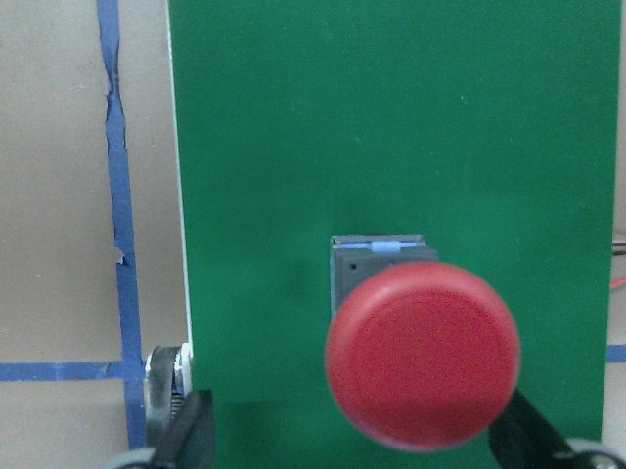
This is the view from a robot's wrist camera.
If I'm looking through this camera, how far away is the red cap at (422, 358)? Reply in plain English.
100 mm.
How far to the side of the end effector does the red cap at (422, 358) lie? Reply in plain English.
I'd say 12 mm to the right.
